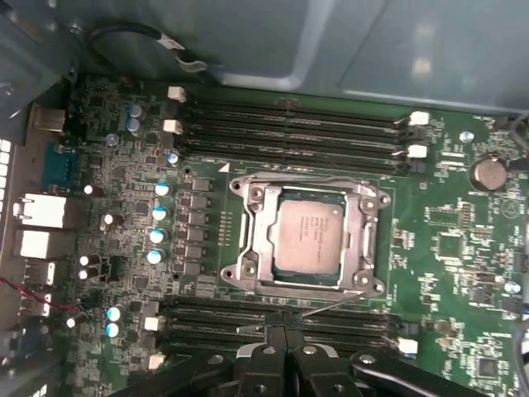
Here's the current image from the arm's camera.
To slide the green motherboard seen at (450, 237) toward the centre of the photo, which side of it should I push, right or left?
right
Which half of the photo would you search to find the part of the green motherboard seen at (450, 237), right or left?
right
